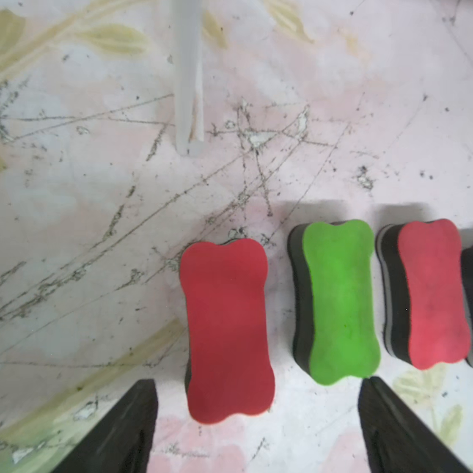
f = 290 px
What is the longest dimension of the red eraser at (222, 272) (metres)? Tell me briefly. Looks like 0.067 m.
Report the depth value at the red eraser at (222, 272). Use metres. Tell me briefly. About 0.120 m.
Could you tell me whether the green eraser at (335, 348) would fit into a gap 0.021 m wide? No
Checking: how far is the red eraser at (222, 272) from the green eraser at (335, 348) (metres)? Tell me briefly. roughly 0.062 m
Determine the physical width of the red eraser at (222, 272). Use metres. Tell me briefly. About 0.032 m, judging by the image.
